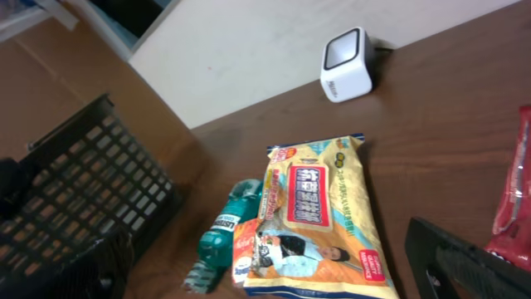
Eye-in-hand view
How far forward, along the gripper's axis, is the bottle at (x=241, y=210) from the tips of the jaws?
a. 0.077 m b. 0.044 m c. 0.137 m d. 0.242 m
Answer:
d.
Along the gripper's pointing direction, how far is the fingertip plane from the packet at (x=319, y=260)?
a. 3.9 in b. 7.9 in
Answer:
a.
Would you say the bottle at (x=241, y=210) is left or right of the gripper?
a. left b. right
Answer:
a.
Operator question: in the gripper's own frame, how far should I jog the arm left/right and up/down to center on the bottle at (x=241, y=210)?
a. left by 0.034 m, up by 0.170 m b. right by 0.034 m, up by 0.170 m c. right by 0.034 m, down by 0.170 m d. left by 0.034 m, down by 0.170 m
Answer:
d.
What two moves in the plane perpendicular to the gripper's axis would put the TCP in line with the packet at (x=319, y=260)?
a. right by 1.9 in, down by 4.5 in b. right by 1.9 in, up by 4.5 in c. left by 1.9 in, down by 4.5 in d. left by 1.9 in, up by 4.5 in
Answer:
a.
